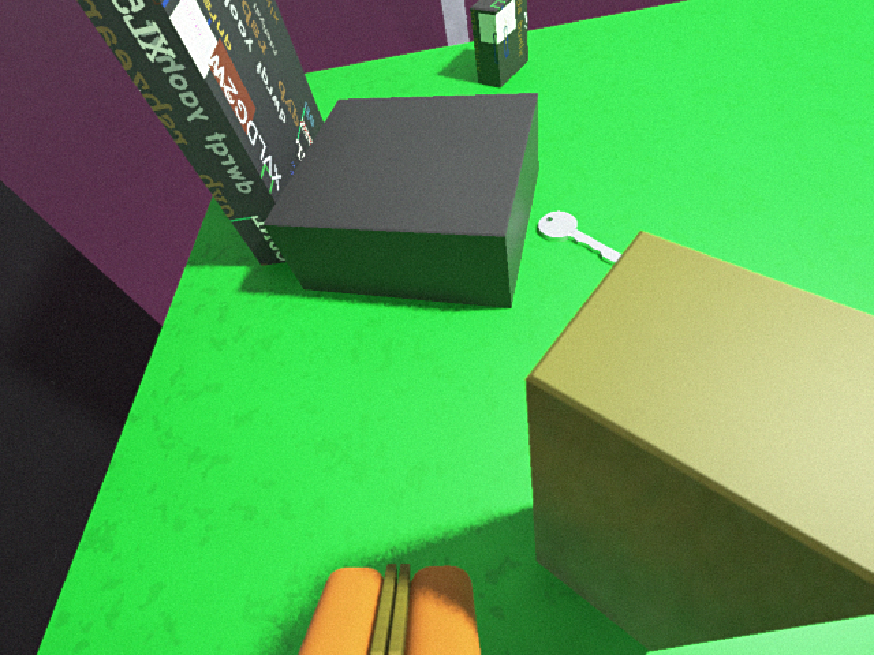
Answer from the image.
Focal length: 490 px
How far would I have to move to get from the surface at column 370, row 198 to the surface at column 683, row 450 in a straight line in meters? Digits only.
0.21
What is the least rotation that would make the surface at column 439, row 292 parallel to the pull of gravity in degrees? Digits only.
0
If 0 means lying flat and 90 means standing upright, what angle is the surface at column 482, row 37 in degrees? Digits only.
90
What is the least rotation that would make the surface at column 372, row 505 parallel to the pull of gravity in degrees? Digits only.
90
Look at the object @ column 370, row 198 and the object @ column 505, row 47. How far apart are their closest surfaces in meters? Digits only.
0.10
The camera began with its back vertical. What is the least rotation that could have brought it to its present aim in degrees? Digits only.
54
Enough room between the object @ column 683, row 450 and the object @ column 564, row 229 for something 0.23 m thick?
no
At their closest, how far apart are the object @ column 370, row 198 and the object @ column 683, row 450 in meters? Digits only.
0.10
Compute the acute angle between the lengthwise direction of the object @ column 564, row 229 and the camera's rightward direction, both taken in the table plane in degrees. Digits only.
40
